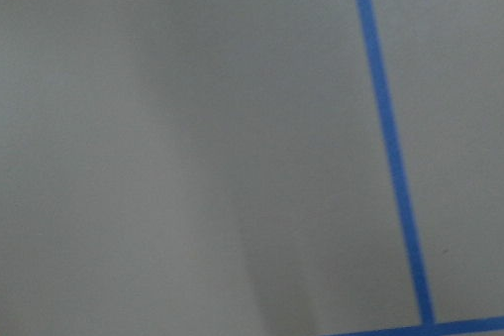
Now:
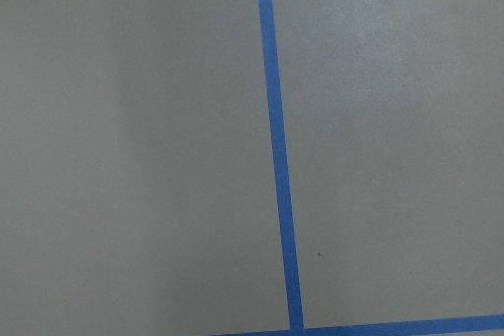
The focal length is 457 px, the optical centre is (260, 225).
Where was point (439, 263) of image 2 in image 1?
out of view
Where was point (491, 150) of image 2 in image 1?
out of view
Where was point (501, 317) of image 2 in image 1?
out of view
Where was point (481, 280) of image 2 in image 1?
out of view
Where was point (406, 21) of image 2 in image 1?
out of view
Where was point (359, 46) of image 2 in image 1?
out of view
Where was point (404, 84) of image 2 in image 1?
out of view
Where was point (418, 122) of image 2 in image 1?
out of view
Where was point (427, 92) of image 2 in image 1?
out of view
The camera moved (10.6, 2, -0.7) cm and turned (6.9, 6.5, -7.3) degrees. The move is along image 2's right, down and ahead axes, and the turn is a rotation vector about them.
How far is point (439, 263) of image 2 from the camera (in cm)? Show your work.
In image 1: out of view, so can't triangulate
Depth by eye ≈ 31.6 cm
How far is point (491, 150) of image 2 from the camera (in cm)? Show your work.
In image 1: out of view, so can't triangulate
Depth by eye ≈ 31.0 cm
